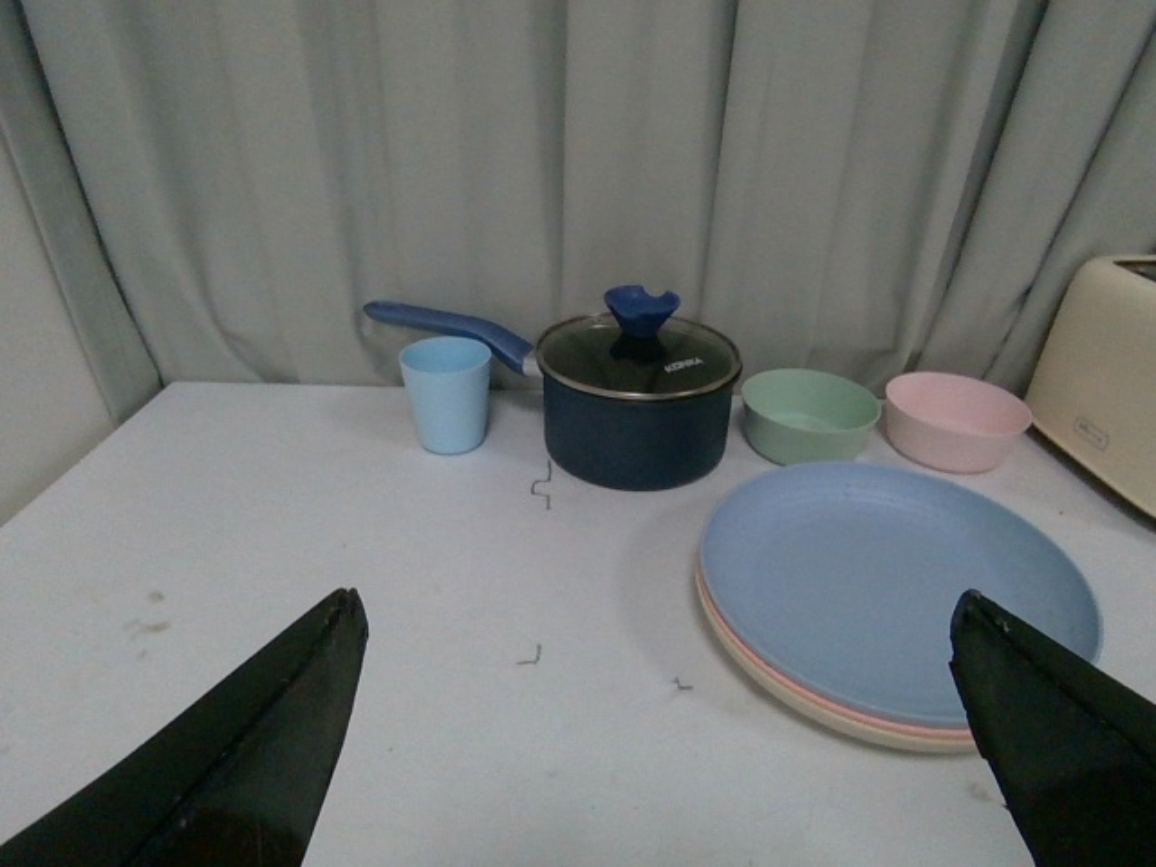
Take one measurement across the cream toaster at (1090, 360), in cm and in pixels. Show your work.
Actual size ≈ 18.1 cm
Endpoints: (1090, 261), (1090, 472)
Apparent size = 472 − 261 = 211 px
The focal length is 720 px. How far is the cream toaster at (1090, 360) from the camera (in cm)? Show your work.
Distance from the camera = focal length × actual size / apparent size = 720 × 18.1 / 211 = 61.8 cm
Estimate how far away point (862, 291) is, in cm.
66.2
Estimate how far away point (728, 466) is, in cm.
61.4
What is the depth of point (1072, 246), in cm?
62.1
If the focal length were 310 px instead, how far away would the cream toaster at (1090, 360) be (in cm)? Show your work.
Distance from the camera = focal length × actual size / apparent size = 310 × 18.1 / 211 = 26.6 cm
